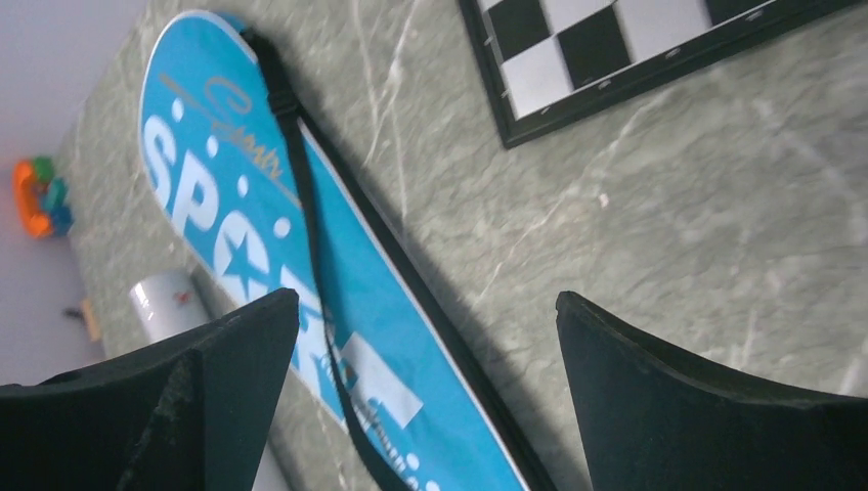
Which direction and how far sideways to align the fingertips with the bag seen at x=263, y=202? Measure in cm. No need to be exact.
Should be 15 cm left.
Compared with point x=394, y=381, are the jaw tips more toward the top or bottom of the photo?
The jaw tips are closer to the top edge than point x=394, y=381.
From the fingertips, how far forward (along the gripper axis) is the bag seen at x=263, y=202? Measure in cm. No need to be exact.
Around 20 cm forward.
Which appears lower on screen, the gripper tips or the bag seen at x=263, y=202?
In the picture, the gripper tips appear lower than the bag seen at x=263, y=202.
